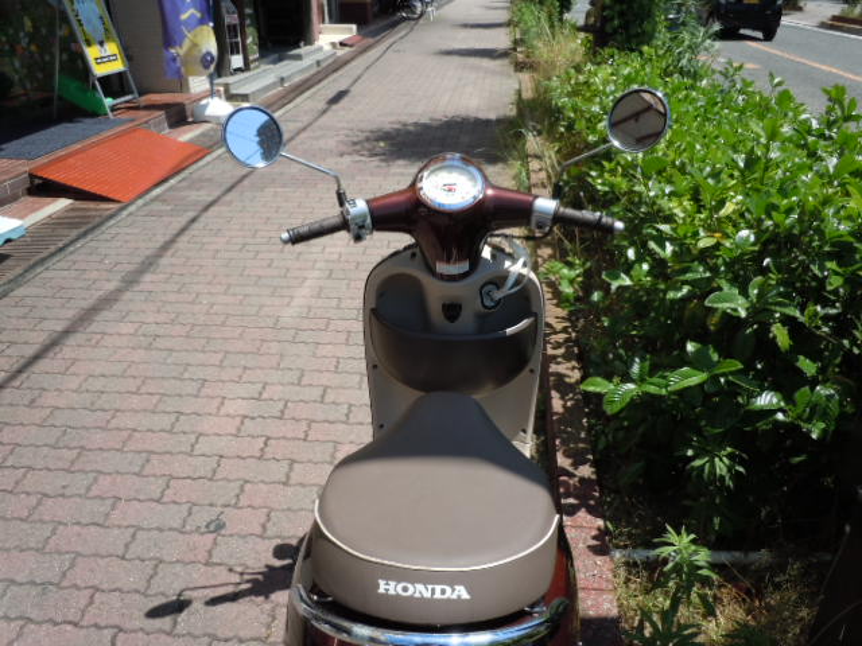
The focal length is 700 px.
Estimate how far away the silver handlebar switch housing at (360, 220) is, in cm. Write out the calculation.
Endpoints: (353, 198), (364, 240)
Physical size ≈ 8.5 cm
Size in pixels = √((364 - 353)² + (240 - 198)²) = 43 px
Depth = focal length × physical size / size in pixels = 700 × 8.5 / 43 = 138.4 cm
